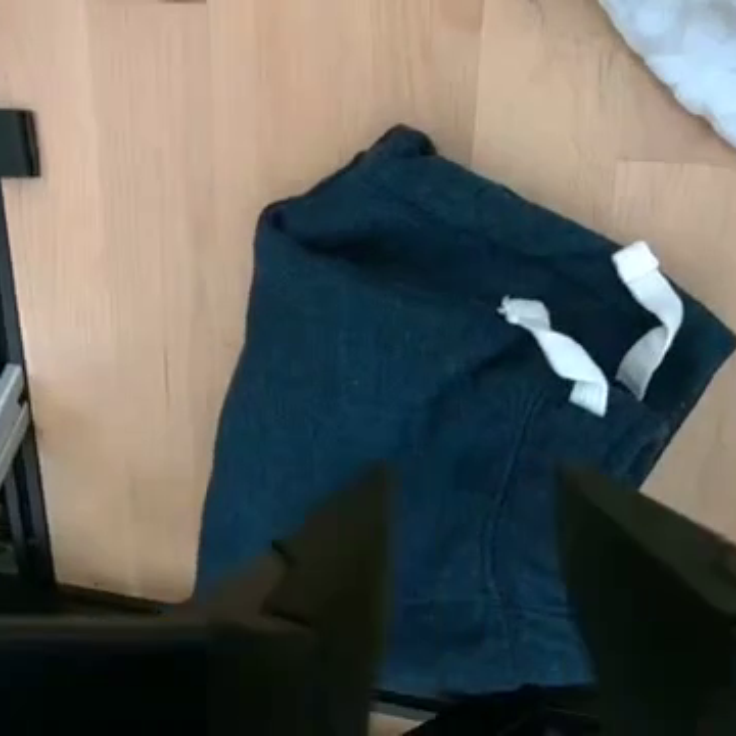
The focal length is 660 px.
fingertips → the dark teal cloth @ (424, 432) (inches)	4.7
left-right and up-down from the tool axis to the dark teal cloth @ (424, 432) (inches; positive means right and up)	-0.1, -1.8
